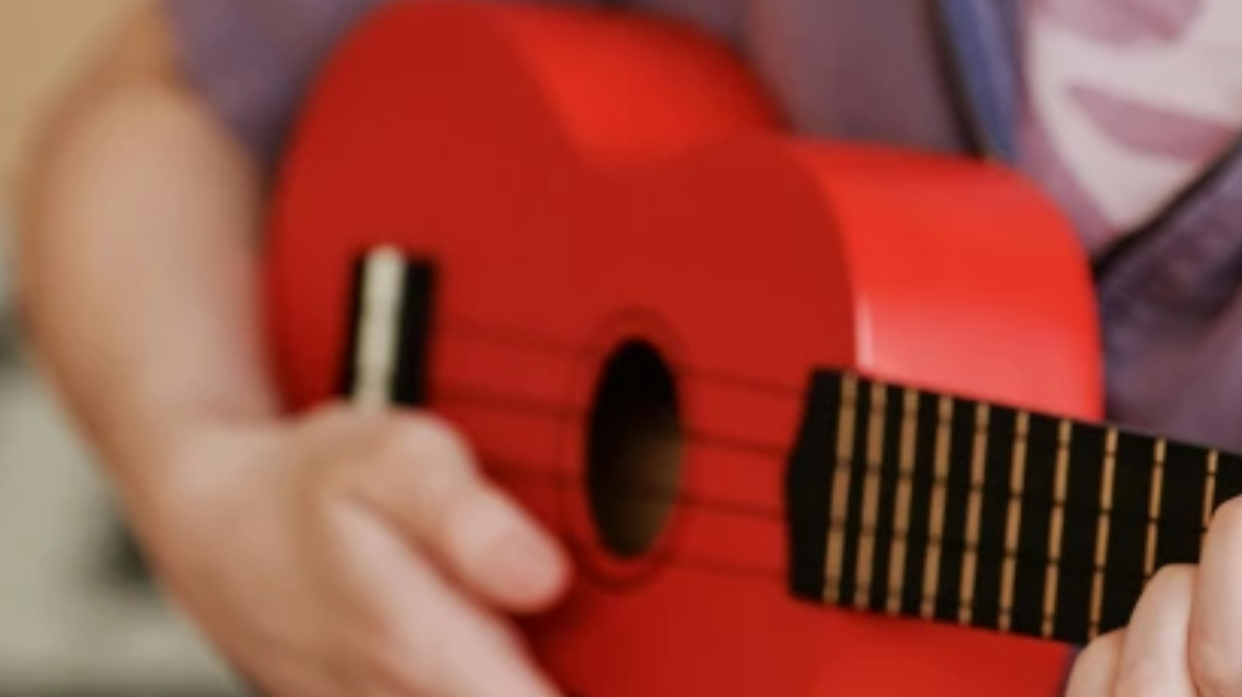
far object the ukulele bridge at (389, 328) vs the red ukulele at (970, 471): The ukulele bridge.
lens-to-ukulele body at (683, 374) distance: 38.1 in.
depth reading for the spot at (225, 40): 44.1 in.
dist the ukulele bridge at (389, 328) to the red ukulele at (970, 471): 10.9 in.
the ukulele neck at (1016, 510) depth: 33.6 in.
the spot at (698, 62) distance from lens: 41.4 in.
